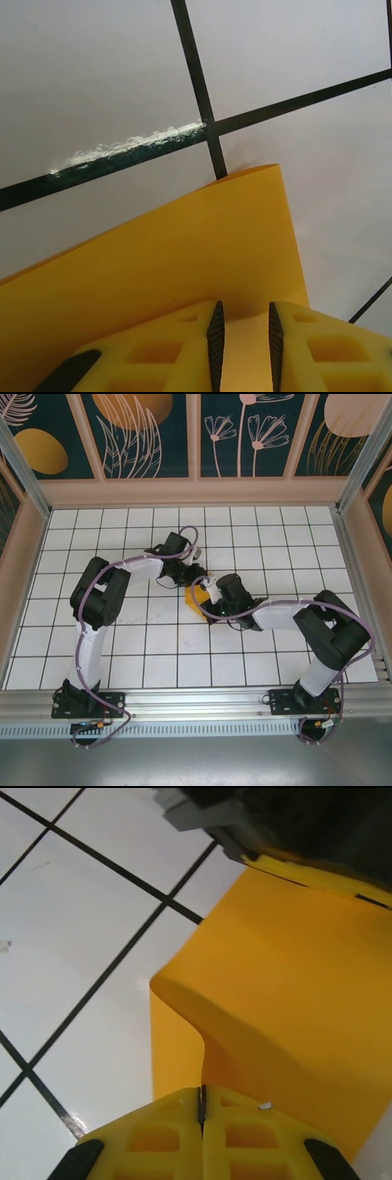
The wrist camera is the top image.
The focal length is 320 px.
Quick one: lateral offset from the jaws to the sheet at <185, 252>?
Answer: 1.6cm to the left
